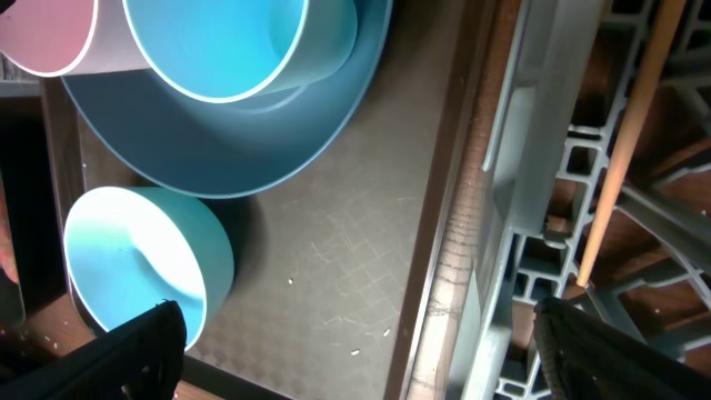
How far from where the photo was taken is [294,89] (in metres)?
0.209

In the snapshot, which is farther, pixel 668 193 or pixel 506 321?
pixel 668 193

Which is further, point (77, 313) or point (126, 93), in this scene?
point (77, 313)

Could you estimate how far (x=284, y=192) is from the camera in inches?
9.20

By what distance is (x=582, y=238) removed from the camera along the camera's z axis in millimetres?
171

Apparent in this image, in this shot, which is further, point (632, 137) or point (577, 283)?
point (577, 283)

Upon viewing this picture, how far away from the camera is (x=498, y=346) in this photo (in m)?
0.109

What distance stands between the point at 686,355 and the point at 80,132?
1.343 ft

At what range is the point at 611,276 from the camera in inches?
7.17

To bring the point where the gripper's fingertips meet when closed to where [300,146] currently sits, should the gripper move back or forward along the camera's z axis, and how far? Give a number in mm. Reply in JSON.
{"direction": "forward", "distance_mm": 95}

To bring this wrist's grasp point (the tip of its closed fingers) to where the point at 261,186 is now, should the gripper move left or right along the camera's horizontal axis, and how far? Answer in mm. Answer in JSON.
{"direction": "left", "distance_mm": 45}

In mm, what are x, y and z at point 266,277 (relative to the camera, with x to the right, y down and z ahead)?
(-61, 56, 256)

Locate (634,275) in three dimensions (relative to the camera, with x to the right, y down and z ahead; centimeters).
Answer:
(13.7, 3.7, 17.3)

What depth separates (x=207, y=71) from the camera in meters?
0.149

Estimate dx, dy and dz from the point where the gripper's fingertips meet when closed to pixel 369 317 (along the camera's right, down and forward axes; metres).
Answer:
(0.011, 0.043, 0.141)

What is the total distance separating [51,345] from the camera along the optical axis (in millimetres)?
376

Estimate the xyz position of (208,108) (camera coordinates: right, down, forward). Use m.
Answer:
(-0.093, -0.058, 0.232)

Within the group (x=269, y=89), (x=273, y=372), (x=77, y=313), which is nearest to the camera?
(x=269, y=89)

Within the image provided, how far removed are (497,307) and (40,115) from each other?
350mm

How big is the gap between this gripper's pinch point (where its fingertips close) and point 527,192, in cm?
5.9

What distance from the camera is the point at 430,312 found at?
0.221 meters

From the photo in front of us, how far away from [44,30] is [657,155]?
288 mm

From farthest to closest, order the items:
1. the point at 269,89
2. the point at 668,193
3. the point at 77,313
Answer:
the point at 77,313 → the point at 668,193 → the point at 269,89

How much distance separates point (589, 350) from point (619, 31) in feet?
0.463

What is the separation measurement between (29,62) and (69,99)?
13.3 cm

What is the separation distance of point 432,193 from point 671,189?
0.109 meters

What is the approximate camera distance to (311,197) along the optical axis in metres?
0.228
